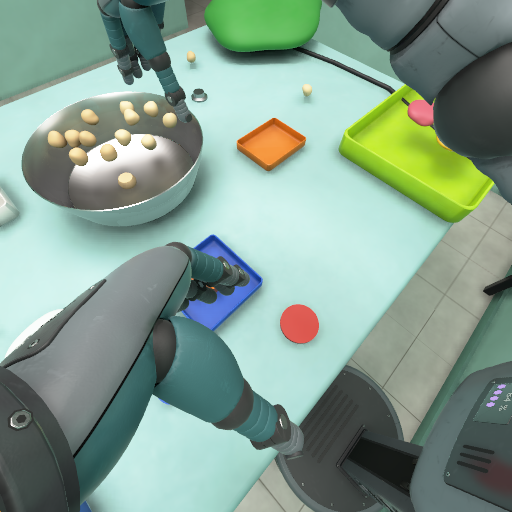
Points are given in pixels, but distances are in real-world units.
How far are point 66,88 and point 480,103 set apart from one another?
1121 millimetres

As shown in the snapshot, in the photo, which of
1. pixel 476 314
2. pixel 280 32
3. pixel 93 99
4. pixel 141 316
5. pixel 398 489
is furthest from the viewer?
pixel 476 314

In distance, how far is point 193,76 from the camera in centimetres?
91.6

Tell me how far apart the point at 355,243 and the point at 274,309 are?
252mm

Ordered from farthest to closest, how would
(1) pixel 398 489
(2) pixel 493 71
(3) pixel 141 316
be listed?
(1) pixel 398 489, (2) pixel 493 71, (3) pixel 141 316

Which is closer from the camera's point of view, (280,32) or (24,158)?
(24,158)

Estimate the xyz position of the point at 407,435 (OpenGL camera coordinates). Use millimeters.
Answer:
(613, -726, -1069)

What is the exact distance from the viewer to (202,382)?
9.5cm

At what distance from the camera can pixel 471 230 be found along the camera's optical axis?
1561mm

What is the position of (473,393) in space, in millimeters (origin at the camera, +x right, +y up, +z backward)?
(243, -154, -295)

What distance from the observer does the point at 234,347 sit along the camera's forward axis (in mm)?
499

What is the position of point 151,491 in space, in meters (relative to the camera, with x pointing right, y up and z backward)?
(-0.158, -0.355, -0.398)

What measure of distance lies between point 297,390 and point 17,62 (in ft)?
9.28

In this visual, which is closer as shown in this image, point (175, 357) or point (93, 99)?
point (175, 357)

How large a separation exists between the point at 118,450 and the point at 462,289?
172.5 centimetres

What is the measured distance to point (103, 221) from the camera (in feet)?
1.80

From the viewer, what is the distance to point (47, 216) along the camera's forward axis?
0.62 meters

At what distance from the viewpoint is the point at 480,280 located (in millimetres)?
1408

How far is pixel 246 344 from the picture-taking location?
1.649ft

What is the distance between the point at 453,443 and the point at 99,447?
34.1 centimetres

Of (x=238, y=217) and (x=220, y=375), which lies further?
(x=238, y=217)

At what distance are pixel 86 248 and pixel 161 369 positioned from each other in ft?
2.00

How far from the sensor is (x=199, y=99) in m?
0.84
